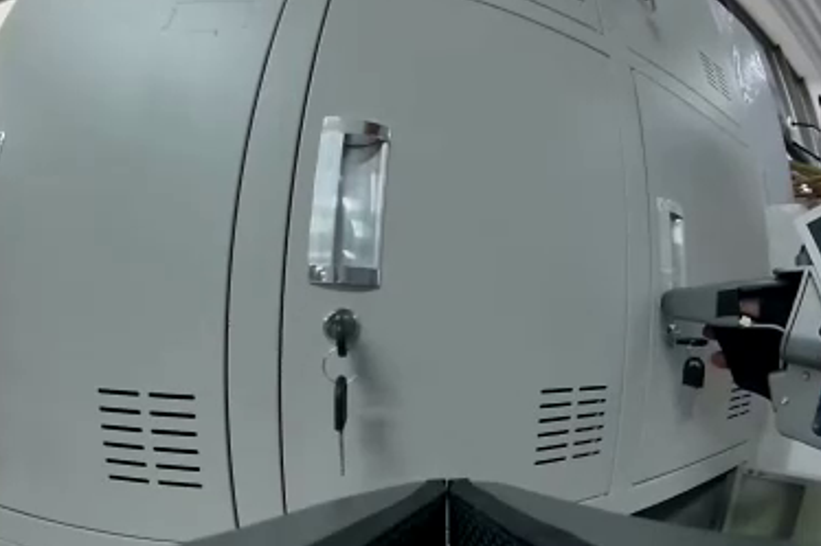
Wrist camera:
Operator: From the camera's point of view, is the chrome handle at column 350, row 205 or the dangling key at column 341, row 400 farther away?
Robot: The chrome handle
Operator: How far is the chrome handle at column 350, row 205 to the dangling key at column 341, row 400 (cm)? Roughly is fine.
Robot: 11 centimeters
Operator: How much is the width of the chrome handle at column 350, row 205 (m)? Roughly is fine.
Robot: 0.04 meters
